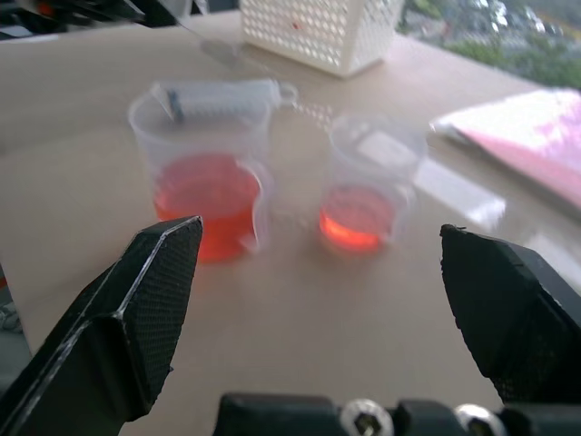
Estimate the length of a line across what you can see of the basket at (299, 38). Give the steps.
Real span ~ 23.4 cm
Edge pixels: (244, 38), (391, 38)
Apparent span = 391 - 244 = 147 px
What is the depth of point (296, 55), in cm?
54.9
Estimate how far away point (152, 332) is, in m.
0.070
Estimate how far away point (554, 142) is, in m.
0.403
